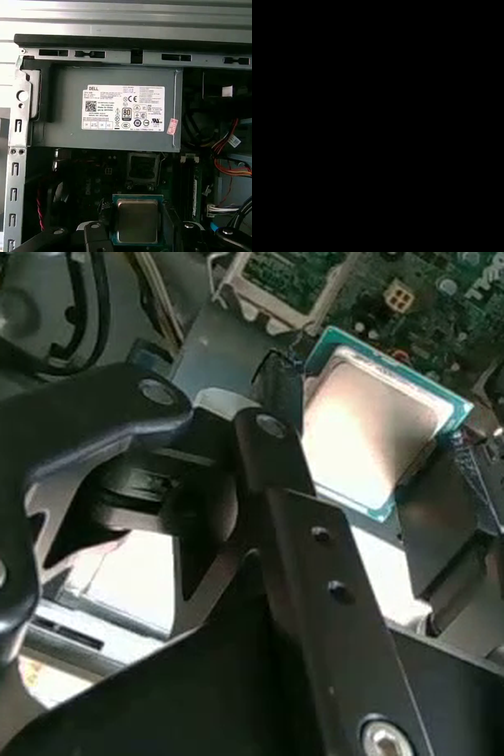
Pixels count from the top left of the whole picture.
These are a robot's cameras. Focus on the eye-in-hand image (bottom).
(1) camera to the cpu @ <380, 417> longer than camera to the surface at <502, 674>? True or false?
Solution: True.
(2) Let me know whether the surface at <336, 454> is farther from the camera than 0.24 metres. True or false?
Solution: False.
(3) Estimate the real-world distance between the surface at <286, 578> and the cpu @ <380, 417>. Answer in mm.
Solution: approx 74 millimetres
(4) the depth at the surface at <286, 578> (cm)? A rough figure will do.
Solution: 8 centimetres, roughly.
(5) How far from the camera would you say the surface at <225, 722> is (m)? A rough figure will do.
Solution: About 0.07 metres.
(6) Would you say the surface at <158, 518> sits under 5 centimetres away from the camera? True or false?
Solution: False.
